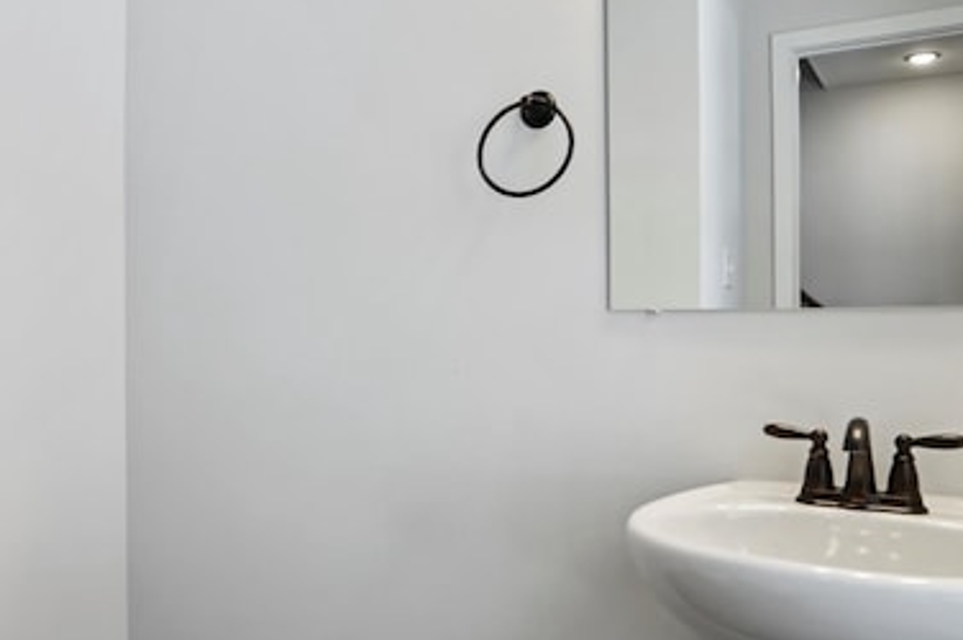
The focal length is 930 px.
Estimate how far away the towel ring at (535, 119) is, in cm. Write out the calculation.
Edges: (527, 92), (527, 199)
Real size ≈ 17.5 cm
Size in the image = 199 - 92 = 107 px
Distance from the camera = focal length * real size / size in the image = 930 * 17.5 / 107 = 152.1 cm
